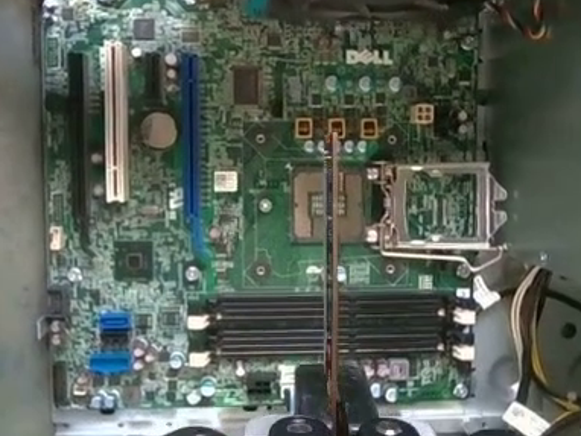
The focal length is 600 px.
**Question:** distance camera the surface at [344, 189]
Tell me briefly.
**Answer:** Depth: 0.343 m.

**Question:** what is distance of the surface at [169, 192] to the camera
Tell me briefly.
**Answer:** 0.341 m, roughly.

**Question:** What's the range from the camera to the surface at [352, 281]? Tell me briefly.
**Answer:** 0.351 m or so.

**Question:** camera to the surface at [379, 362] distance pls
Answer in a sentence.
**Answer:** The depth is 0.352 m.

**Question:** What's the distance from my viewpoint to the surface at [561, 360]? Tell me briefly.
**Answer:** About 0.375 m.

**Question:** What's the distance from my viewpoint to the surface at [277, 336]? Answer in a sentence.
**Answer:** It's roughly 0.347 m from the lens.

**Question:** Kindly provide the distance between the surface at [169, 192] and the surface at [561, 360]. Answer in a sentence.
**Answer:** That's roughly 0.261 m.

